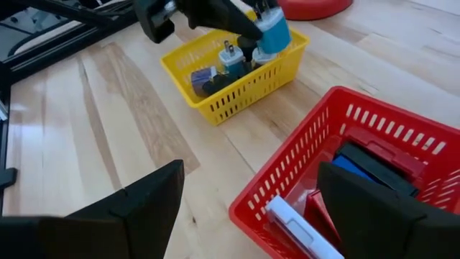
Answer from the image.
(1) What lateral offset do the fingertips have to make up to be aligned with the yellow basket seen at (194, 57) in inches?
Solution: left by 2.3 in
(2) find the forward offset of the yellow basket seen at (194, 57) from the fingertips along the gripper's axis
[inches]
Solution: 9.5 in
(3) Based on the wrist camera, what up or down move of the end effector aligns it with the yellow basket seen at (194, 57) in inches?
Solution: up by 1.5 in
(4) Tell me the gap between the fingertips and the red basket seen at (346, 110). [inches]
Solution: 5.9 in
